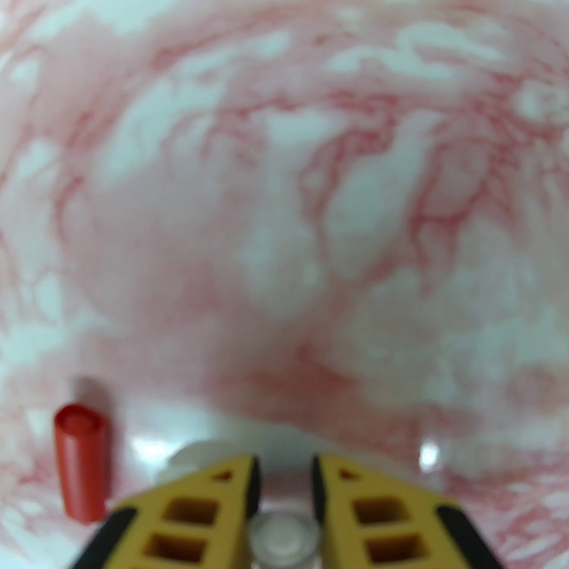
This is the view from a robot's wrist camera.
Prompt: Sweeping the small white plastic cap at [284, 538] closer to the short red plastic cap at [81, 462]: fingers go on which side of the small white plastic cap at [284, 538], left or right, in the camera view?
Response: right

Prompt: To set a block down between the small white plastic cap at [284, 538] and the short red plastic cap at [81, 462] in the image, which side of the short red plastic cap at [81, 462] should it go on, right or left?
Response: right

